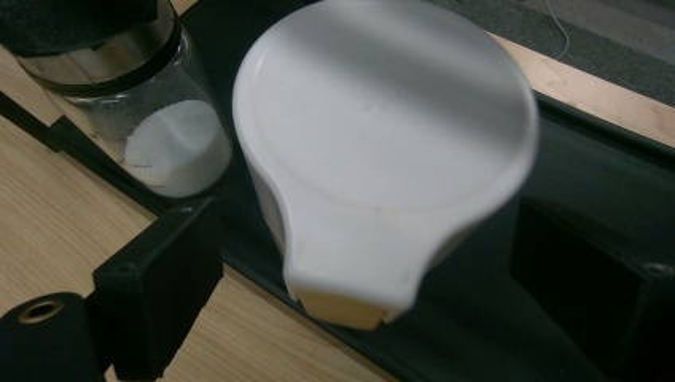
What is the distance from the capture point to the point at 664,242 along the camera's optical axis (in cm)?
19.1

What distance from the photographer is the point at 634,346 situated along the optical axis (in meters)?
0.061

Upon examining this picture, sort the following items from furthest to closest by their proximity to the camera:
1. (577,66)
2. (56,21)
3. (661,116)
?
(577,66)
(661,116)
(56,21)

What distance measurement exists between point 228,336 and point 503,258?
0.496 feet

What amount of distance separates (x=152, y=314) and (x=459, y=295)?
0.153 meters

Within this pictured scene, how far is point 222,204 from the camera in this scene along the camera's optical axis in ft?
0.646

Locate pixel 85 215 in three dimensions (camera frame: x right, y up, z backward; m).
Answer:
(-0.150, -0.015, -0.205)

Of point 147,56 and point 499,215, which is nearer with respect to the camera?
point 147,56

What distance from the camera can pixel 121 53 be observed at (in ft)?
0.365

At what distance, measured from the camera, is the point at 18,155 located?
0.222m

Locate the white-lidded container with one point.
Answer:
(382,150)

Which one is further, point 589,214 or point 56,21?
point 589,214

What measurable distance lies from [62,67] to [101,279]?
86 millimetres

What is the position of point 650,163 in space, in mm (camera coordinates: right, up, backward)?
(194, 17, -212)

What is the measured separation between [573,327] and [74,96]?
0.162 metres

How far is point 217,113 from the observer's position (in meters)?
0.177

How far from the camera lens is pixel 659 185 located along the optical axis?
0.206 meters

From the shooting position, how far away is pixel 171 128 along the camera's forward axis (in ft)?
0.478
